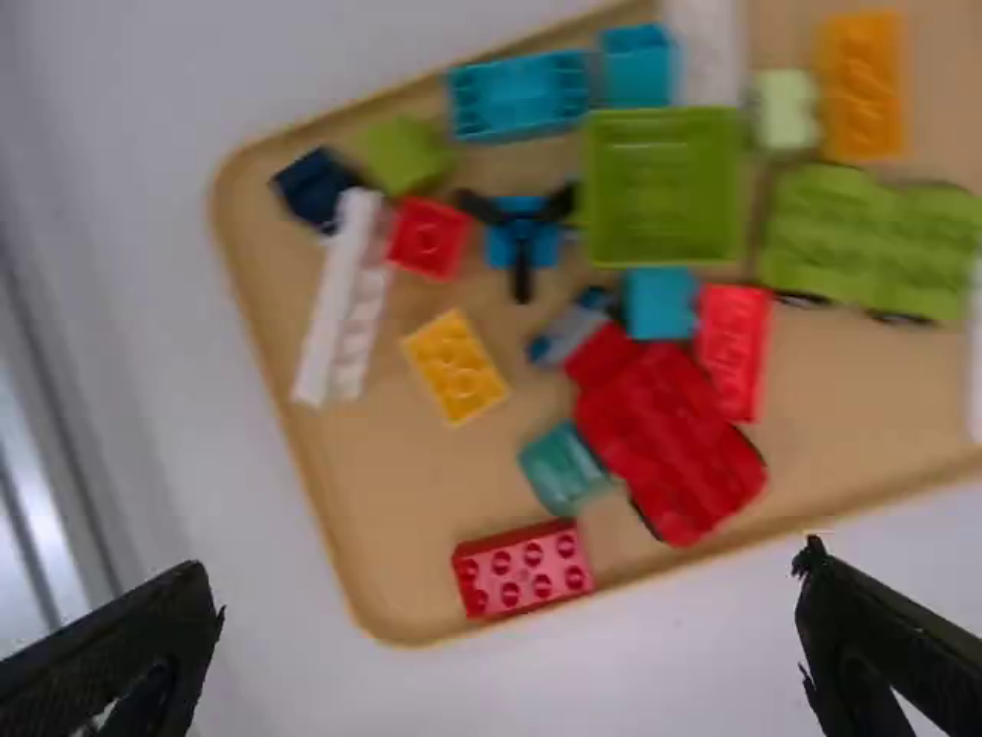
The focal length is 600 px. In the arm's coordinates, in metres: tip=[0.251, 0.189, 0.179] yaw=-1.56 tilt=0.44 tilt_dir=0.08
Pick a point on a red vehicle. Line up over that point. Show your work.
Red vehicle: pixel (675, 446)
Going straight down, the gripper lands at: (520, 433)
Error right in the image ~ 0.069 m
Error up in the image ~ -0.002 m
Image right, in the arm's axes = (cos(yaw), sin(yaw)) = (cos(-1.56), sin(-1.56)) = (0.011, -1.000)
Image up, in the arm's axes = (-sin(yaw), cos(yaw)) = (1.000, 0.011)
Move = error right * image right + error up * image up = 0.069 * (0.011, -1.000) + (-0.002) * (1.000, 0.011) = (-0.001, -0.069) m
New position = tip + move = (0.251, 0.189) + (-0.001, -0.069) = (0.250, 0.120) m
Length of the move = sqrt((-0.001)**2 + (-0.069)**2) = 0.069 m
Lined up before moving (within 0.02 m)? 0.069 >= 0.02, so no
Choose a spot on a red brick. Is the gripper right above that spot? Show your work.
Red brick: pixel (523, 570)
Going straight down, the gripper lands at: (520, 433)
Error right in the image ~ 0.001 m
Error up in the image ~ -0.063 m
Image right, in the arm's axes = (cos(yaw), sin(yaw)) = (cos(-1.56), sin(-1.56)) = (0.011, -1.000)
Image up, in the arm's axes = (-sin(yaw), cos(yaw)) = (1.000, 0.011)
Move = error right * image right + error up * image up = 0.001 * (0.011, -1.000) + (-0.063) * (1.000, 0.011) = (-0.063, -0.002) m
New position = tip + move = (0.251, 0.189) + (-0.063, -0.002) = (0.188, 0.187) m
Length of the move = sqrt((-0.063)**2 + (-0.002)**2) = 0.063 m
Lined up (within 0.02 m)? 0.063 >= 0.02, so no
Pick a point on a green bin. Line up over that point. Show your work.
Green bin: pixel (662, 183)
Going straight down, the gripper lands at: (520, 433)
Error right in the image ~ 0.063 m
Error up in the image ~ 0.115 m
Image right, in the arm's axes = (cos(yaw), sin(yaw)) = (cos(-1.56), sin(-1.56)) = (0.011, -1.000)
Image up, in the arm's axes = (-sin(yaw), cos(yaw)) = (1.000, 0.011)
Move = error right * image right + error up * image up = 0.063 * (0.011, -1.000) + 0.115 * (1.000, 0.011) = (0.116, -0.062) m
New position = tip + move = (0.251, 0.189) + (0.116, -0.062) = (0.367, 0.127) m
Length of the move = sqrt(0.116**2 + (-0.062)**2) = 0.132 m
Lined up before moving (within 0.02 m)? 0.132 >= 0.02, so no
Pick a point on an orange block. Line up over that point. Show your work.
Orange block: pixel (863, 86)
Going straight down, the gripper lands at: (520, 433)
Error right in the image ~ 0.153 m
Error up in the image ~ 0.157 m
Image right, in the arm's axes = (cos(yaw), sin(yaw)) = (cos(-1.56), sin(-1.56)) = (0.011, -1.000)
Image up, in the arm's axes = (-sin(yaw), cos(yaw)) = (1.000, 0.011)
Move = error right * image right + error up * image up = 0.153 * (0.011, -1.000) + 0.157 * (1.000, 0.011) = (0.159, -0.151) m
New position = tip + move = (0.251, 0.189) + (0.159, -0.151) = (0.410, 0.038) m
Length of the move = sqrt(0.159**2 + (-0.151)**2) = 0.219 m
Lined up before moving (within 0.02 m)? 0.219 >= 0.02, so no
